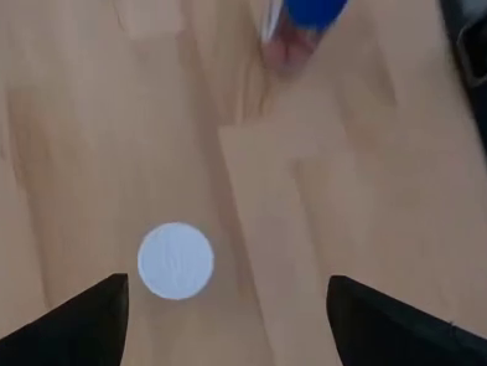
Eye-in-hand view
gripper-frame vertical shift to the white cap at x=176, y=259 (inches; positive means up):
-1.1
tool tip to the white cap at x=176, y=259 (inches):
3.6
